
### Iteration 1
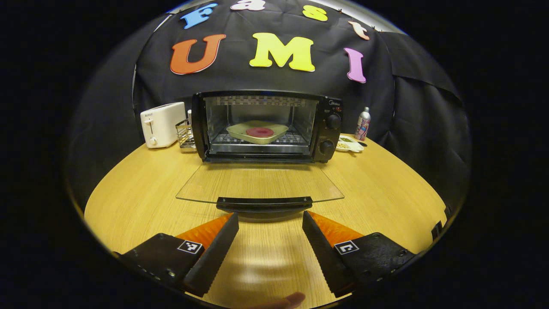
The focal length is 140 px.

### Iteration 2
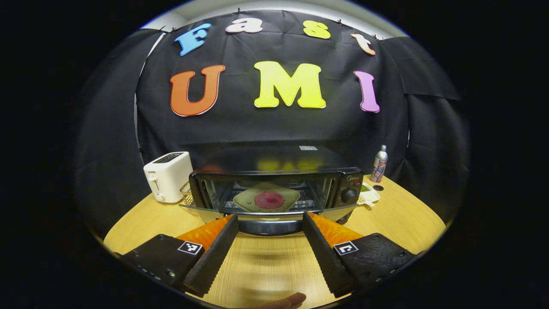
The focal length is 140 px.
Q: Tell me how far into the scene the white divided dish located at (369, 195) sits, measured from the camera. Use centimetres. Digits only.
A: 36.2
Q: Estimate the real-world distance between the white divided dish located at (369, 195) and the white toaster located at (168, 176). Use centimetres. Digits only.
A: 65.7
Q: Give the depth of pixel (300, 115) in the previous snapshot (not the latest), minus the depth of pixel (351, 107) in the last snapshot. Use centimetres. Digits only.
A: -18.7
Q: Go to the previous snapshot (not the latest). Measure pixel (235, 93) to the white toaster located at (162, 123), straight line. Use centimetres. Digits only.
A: 30.4
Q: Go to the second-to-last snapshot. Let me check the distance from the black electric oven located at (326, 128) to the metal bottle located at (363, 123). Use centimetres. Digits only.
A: 37.1
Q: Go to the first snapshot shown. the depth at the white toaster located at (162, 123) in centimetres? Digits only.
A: 32.5
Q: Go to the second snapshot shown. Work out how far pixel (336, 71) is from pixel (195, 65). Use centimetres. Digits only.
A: 73.3
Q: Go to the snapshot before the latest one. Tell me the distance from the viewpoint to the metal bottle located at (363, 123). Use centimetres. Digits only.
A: 49.3
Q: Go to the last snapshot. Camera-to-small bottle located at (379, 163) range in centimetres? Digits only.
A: 42.6
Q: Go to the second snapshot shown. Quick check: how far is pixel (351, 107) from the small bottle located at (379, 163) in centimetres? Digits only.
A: 33.4
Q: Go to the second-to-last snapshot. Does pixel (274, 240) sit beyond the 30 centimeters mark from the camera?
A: no
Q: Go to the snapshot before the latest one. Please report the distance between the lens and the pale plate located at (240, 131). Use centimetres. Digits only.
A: 35.4
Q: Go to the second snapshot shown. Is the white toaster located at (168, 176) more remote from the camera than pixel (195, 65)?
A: no
